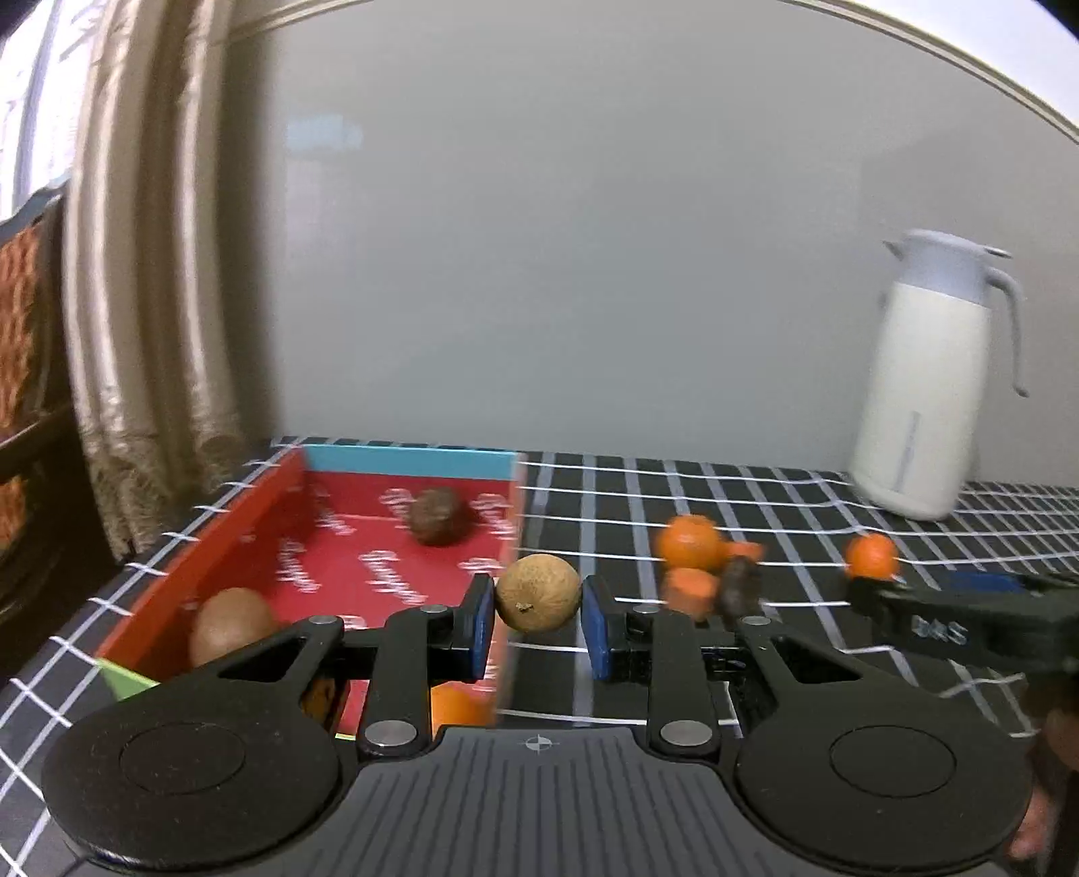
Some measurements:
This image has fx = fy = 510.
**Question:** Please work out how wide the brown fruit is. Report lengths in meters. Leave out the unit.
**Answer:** 0.043

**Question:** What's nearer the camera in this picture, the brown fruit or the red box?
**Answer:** red box

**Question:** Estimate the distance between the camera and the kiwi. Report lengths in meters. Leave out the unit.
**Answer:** 0.184

